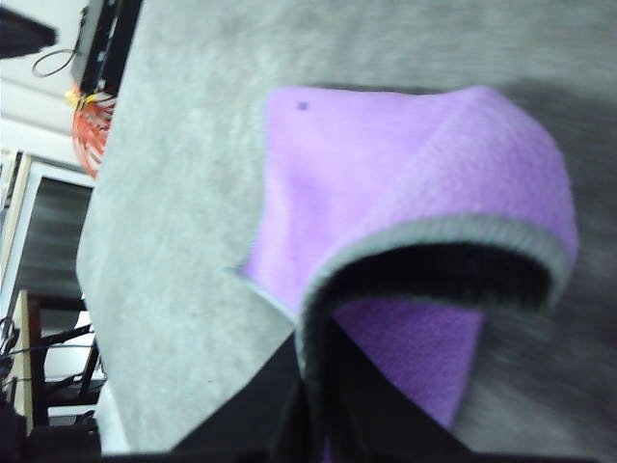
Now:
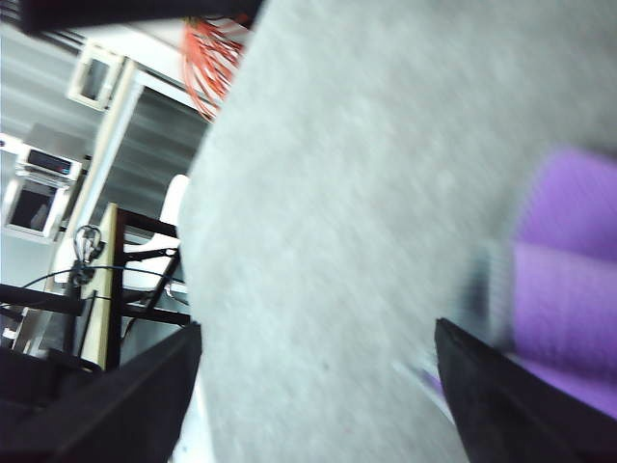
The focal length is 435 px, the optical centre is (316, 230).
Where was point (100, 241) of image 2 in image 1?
[14, 329]
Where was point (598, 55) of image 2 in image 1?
[303, 30]
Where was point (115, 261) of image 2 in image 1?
[31, 344]
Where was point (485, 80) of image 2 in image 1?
[256, 68]
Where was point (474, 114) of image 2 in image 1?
[253, 92]
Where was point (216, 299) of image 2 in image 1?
[115, 318]
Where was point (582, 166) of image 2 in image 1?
[284, 91]
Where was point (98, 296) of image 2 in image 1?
[18, 380]
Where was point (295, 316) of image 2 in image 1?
[170, 292]
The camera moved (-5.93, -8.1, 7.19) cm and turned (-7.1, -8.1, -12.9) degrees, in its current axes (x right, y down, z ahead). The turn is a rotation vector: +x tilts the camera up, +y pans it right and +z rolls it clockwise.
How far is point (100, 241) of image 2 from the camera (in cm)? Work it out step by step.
Same point in image 1: (14, 329)
Lens distortion: small
Without the rotation = (14, 329) rotated by (7.1, 8.1, 12.9) degrees = (93, 212)
Parallax in y = 212 − 241 = -29 px
Pixels from centre = 212 − 230 = -18 px
Depth = (focal length × move down − pixels from centre × move ahead) ÷ parallax = (435 × (-8.1) − (-18) × 7.19) ÷ (-29) = (-3523.5 − (-129.42)) ÷ (-29) = -3394.08 ÷ (-29) = 117.0 cm
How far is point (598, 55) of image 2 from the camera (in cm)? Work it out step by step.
Same point in image 1: (303, 30)
Lens distortion: small
Without the rotation = (303, 30) rotated by (7.1, 8.1, 12.9) degrees = (421, -33)
Parallax in x = 421 − 598 = -177 px
Pixels from centre = 421 − 316 = 105 px
Depth = (focal length × move right − pixels from centre × move ahead) ÷ parallax = (435 × (-5.93) − 105 × 7.19) ÷ (-177) = (-2579.55 − 754.95) ÷ (-177) = -3334.5 ÷ (-177) = 18.8 cm
